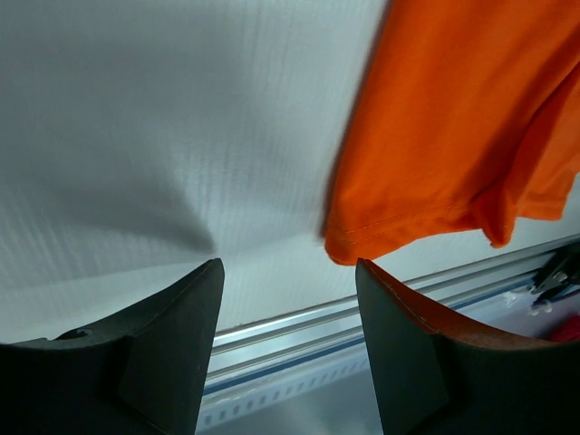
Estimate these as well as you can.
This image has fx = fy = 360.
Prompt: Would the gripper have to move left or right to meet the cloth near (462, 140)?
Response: right

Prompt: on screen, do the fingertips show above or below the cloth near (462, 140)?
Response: Below.

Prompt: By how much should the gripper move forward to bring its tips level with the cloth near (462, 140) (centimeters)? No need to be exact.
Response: About 5 cm.

